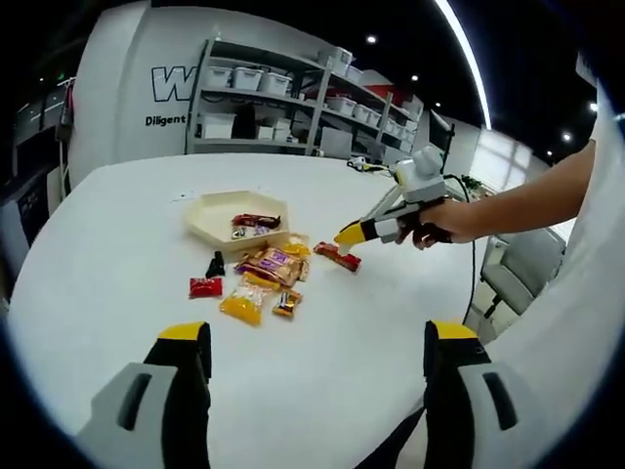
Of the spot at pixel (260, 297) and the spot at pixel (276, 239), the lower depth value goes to the spot at pixel (260, 297).
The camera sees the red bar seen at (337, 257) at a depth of 36 cm.
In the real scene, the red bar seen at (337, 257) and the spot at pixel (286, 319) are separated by 16 cm, point to point.
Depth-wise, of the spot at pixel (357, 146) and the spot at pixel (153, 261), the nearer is the spot at pixel (153, 261).
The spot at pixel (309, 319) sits 24 cm from the camera.
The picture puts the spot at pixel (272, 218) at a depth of 41 cm.
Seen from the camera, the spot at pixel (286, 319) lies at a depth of 23 cm.
